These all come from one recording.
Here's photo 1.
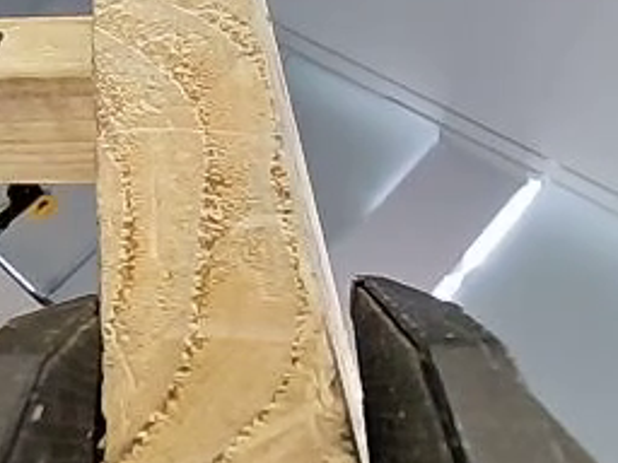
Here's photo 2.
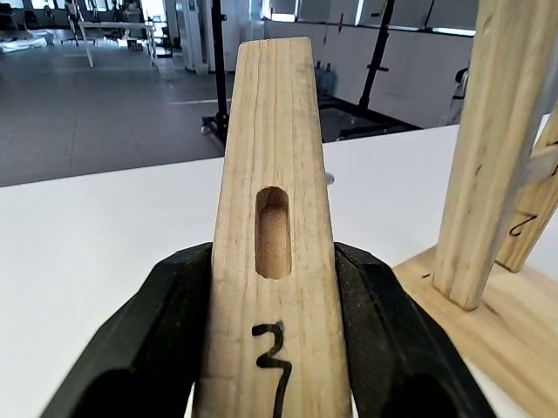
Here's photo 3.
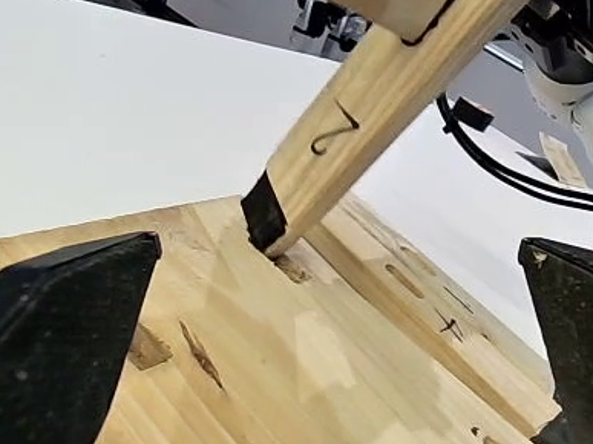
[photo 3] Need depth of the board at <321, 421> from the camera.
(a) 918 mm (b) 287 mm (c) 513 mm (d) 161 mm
d
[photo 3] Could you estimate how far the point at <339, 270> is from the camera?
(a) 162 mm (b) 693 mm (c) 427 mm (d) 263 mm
d
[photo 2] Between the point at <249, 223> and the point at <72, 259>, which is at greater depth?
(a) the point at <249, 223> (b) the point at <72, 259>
b
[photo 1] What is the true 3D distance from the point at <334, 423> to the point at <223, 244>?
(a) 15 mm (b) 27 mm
b
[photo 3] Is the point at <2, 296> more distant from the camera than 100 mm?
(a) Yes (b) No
b
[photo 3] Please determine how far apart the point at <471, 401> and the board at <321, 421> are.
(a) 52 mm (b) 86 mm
b
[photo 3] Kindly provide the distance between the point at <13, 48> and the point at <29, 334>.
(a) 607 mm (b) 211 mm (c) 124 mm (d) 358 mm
d
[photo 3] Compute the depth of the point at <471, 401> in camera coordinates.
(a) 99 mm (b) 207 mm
b
